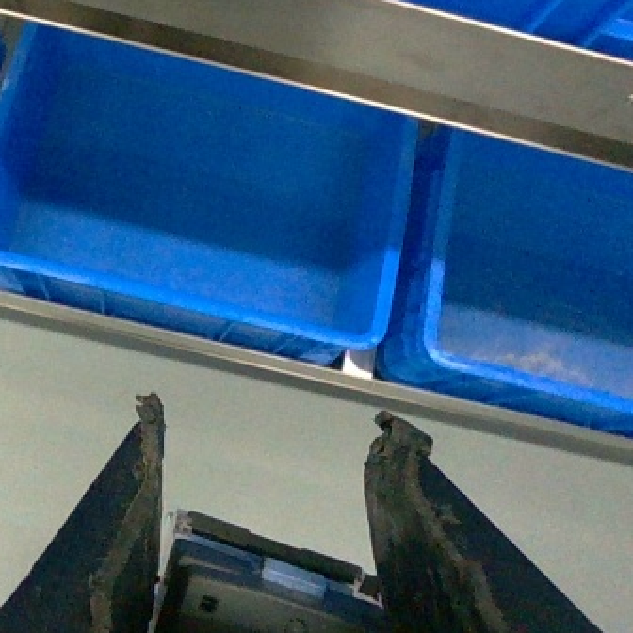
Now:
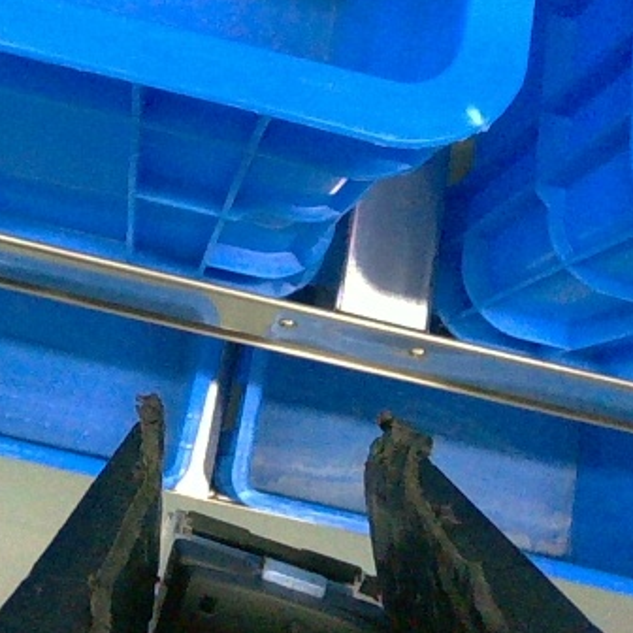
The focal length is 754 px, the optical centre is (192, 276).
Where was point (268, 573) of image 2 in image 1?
on the gripper
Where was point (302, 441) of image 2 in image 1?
[455, 332]
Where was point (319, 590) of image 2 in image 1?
on the gripper
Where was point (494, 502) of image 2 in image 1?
[627, 387]
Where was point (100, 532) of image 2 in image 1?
on the gripper
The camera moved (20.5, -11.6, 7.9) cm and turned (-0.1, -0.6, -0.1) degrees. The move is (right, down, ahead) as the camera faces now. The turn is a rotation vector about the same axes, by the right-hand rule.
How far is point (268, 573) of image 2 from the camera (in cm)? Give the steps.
In image 1: it moves with the camera, so can't triangulate
Depth ≈ 8.7 cm
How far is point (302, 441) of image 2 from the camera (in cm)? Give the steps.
In image 1: (455, 332)
Lens distortion: small
Corrected for the turn = (455, 332) rotated by (0.1, 0.6, 0.1) degrees = (464, 331)
Parallax in x = 464 - 302 = 162 px
Pixels from centre = 464 - 192 = 272 px
Depth = (focal length × move right - pixels from centre × move ahead) / parallax = (754 × 20.5 - 272 × 7.9) / 162 = (15457 - 2148.8) / 162 = 13308.2 / 162 = 82.1 cm
